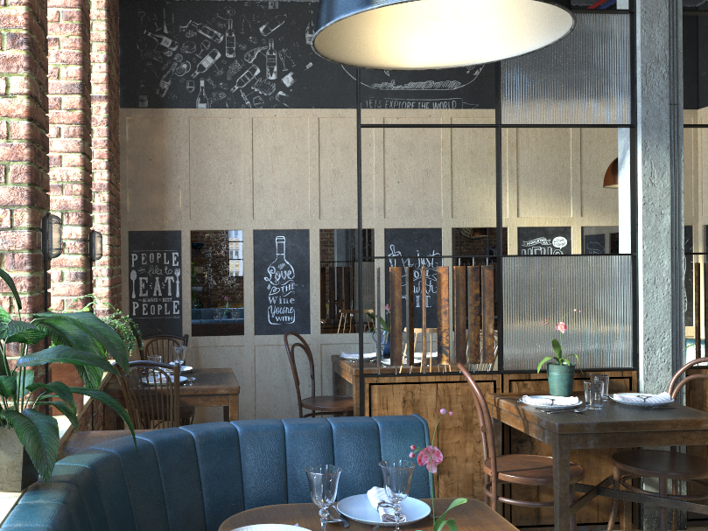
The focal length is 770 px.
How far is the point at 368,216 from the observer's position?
5.74 m

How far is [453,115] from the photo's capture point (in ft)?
19.3

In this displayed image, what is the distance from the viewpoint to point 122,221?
534 cm

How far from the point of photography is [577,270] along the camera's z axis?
419cm

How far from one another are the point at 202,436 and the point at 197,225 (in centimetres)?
303

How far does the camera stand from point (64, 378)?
9.44 feet

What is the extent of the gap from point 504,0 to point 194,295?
13.2 feet

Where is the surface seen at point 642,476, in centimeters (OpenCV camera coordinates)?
(141, 104, 403)

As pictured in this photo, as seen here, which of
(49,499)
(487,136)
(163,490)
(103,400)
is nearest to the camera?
(49,499)

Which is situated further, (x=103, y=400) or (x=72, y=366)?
(x=72, y=366)

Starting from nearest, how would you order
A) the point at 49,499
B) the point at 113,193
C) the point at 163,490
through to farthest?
1. the point at 49,499
2. the point at 163,490
3. the point at 113,193

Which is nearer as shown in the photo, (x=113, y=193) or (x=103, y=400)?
(x=103, y=400)

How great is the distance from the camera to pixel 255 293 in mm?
5555

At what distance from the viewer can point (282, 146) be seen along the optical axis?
5.60 m

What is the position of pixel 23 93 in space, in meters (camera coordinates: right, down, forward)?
(-0.98, -0.51, 2.18)

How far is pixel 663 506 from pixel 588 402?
540mm

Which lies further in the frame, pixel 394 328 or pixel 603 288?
pixel 603 288

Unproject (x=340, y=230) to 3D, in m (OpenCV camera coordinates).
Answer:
(-0.10, -0.26, 5.69)

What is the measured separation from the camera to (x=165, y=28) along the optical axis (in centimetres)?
543

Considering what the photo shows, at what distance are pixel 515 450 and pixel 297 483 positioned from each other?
1.73 m

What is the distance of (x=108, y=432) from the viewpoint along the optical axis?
2.73 metres

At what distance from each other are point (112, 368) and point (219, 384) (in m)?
2.37

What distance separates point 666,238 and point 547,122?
0.85m
